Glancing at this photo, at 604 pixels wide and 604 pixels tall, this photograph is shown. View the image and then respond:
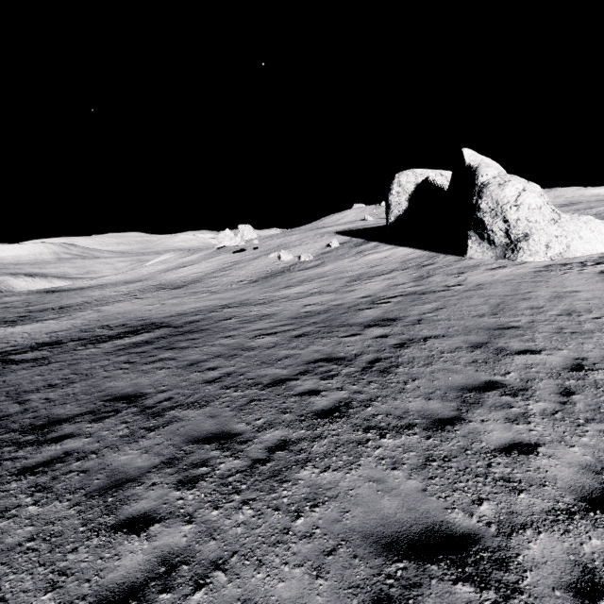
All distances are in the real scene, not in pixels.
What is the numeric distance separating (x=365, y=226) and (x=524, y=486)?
5135 cm

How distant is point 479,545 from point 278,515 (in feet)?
7.93

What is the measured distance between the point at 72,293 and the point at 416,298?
6610 centimetres

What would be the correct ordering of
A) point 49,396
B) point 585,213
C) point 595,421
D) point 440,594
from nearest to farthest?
1. point 440,594
2. point 595,421
3. point 49,396
4. point 585,213

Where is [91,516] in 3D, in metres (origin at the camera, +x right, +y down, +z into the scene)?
(-3.10, 3.16, 4.44)

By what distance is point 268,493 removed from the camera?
4500 mm

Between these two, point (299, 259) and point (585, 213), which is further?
point (299, 259)

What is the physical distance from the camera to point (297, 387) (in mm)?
7715

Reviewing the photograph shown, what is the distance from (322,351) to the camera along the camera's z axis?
9953 mm

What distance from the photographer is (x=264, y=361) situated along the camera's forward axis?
988cm

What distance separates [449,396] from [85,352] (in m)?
16.3

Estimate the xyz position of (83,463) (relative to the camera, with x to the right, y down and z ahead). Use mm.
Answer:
(-4171, 3090, 5766)

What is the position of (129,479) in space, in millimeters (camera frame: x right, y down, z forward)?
(-2932, 3028, 5141)

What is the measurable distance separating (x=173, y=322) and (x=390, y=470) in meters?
17.7

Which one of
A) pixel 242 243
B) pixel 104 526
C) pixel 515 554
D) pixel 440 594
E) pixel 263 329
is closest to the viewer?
pixel 440 594

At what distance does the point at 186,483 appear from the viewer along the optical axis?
4.90 m

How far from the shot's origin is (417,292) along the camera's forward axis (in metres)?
15.6

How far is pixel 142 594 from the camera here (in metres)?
3.30

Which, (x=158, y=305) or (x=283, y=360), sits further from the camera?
(x=158, y=305)

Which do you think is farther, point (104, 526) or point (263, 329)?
point (263, 329)

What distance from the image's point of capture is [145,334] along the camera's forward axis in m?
17.1

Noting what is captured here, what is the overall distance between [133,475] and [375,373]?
18.6 feet

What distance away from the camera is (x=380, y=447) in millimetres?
5152
